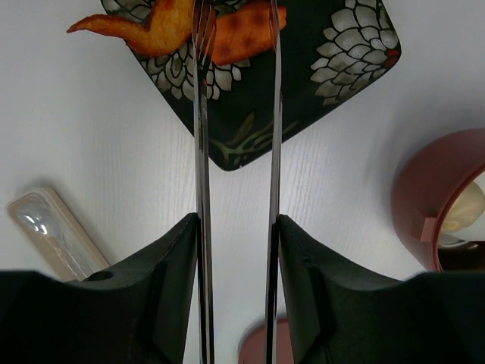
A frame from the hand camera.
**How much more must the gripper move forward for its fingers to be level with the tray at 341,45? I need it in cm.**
17.8 centimetres in the pointing direction.

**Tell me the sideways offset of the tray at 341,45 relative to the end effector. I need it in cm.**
Maybe 8.6 centimetres to the right.

